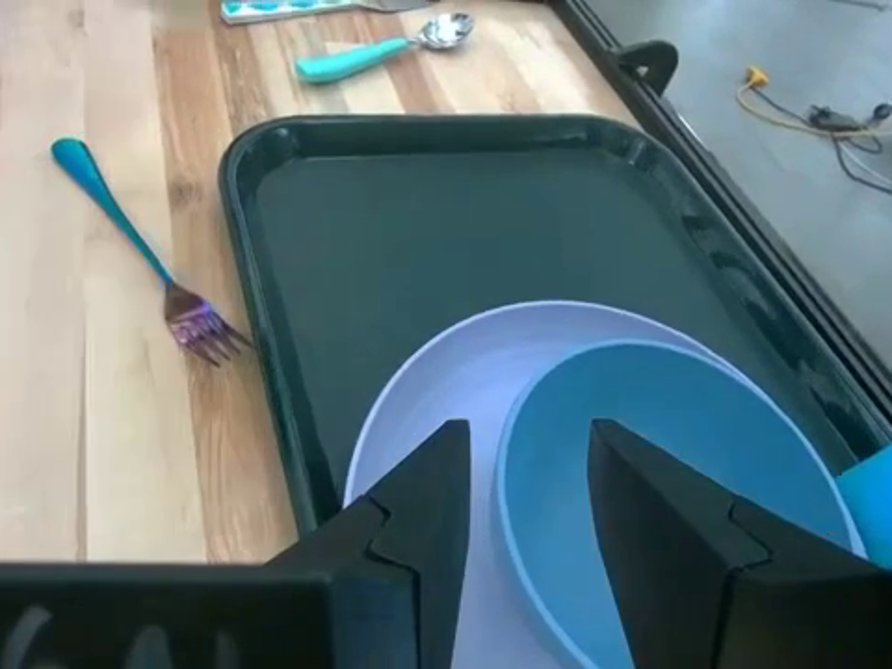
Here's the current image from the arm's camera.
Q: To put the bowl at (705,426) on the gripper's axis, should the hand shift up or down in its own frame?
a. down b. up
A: a
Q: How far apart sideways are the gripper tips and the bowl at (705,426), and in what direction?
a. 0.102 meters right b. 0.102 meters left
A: a
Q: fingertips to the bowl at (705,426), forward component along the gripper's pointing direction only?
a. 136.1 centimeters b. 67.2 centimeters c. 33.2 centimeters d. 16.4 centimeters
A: d
